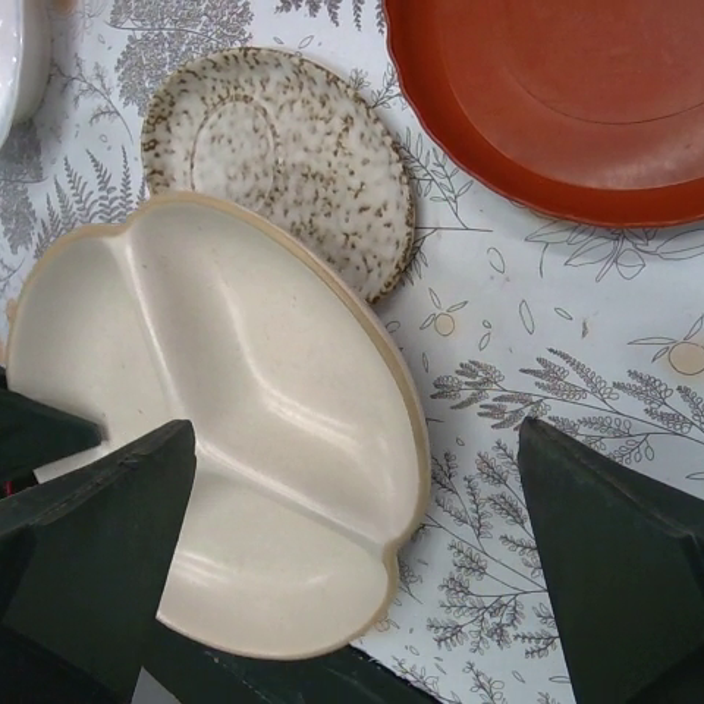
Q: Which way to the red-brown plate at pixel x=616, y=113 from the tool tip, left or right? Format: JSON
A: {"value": "right"}
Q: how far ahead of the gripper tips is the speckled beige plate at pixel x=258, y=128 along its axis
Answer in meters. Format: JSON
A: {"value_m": 0.182}
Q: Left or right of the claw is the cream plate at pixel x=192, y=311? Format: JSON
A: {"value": "left"}
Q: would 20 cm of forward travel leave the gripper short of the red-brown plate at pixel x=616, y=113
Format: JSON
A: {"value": false}
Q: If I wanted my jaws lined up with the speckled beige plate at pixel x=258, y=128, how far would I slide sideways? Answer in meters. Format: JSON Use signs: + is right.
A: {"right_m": -0.049}
